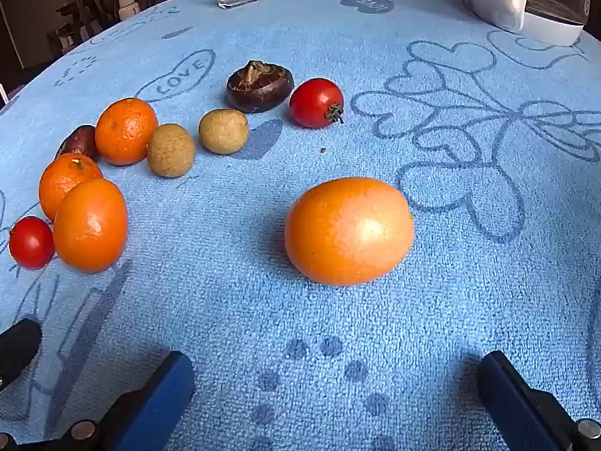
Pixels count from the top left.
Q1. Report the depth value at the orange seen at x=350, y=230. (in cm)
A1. 11

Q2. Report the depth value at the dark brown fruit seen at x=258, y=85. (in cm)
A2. 18

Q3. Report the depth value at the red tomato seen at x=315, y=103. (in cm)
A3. 17

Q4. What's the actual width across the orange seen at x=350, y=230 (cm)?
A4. 4

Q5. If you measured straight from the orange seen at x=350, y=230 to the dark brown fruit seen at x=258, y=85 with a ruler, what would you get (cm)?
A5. 13

